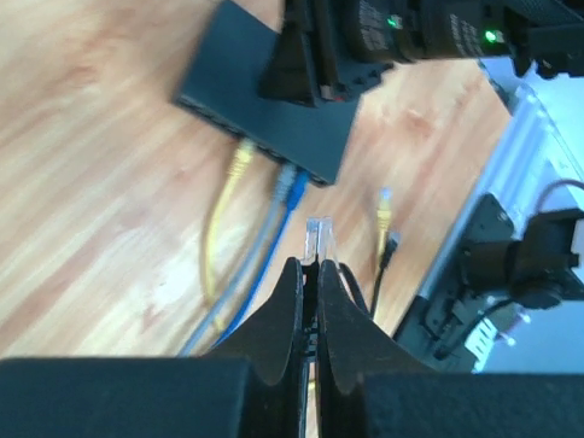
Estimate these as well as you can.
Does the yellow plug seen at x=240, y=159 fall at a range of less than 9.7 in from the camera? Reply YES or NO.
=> NO
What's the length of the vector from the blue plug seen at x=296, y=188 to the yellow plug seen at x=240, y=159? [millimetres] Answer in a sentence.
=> The segment joining the blue plug seen at x=296, y=188 and the yellow plug seen at x=240, y=159 has a length of 57 mm.
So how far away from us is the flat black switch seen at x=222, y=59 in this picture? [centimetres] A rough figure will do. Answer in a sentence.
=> From the lens, the flat black switch seen at x=222, y=59 is about 38 cm away.
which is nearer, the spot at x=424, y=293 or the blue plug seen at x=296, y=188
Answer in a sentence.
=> Of the spot at x=424, y=293 and the blue plug seen at x=296, y=188, nearest the camera position is the blue plug seen at x=296, y=188.
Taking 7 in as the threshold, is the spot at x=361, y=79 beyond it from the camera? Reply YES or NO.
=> YES
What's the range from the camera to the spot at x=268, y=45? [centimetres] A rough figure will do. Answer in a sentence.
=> The spot at x=268, y=45 sits 40 cm from the camera.
